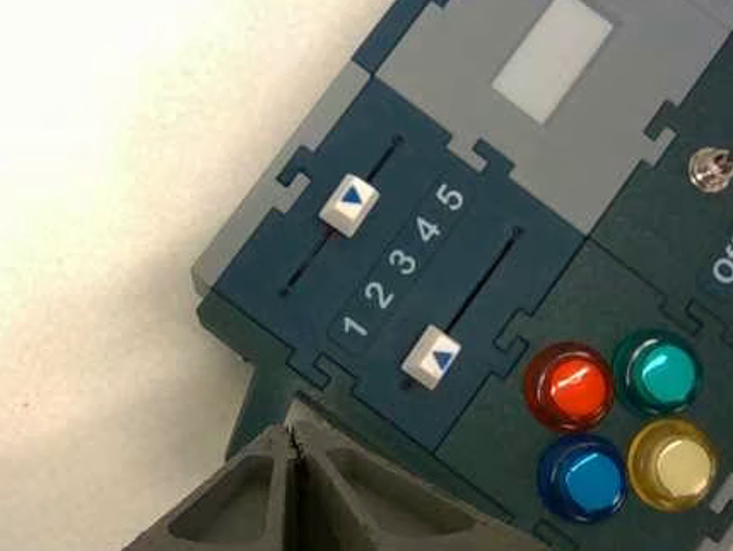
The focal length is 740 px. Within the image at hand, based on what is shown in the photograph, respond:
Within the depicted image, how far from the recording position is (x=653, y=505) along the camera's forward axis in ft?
0.93

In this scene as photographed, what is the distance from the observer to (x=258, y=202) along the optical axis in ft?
0.88

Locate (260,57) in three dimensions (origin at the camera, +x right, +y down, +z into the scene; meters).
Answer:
(-0.053, -0.106, 0.363)

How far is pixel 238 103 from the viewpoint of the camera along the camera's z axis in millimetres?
358

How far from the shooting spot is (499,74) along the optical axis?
29.4 centimetres

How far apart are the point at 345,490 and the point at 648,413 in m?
0.21

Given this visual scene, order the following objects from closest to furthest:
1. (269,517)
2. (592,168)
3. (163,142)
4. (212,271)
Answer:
(269,517) → (212,271) → (592,168) → (163,142)

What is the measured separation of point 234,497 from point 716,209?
0.845ft

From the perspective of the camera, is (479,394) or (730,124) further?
(730,124)

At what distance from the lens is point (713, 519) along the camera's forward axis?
0.29 metres

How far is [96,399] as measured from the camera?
32.7cm

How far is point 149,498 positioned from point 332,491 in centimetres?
25.5

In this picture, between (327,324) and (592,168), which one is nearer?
(327,324)

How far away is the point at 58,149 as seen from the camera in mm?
337

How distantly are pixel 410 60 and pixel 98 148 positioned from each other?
15.4 cm

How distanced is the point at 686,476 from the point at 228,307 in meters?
0.17

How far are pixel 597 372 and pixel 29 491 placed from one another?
0.25m

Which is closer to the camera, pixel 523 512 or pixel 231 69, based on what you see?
pixel 523 512

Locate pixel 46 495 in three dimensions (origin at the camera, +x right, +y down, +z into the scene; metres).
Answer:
(-0.147, 0.101, 0.317)

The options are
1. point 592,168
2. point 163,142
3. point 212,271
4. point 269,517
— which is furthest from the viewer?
point 163,142

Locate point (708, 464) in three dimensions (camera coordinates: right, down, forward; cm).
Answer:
(11.9, 6.8, 28.1)

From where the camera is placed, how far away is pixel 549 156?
29.3 cm

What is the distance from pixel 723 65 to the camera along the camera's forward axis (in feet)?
1.02
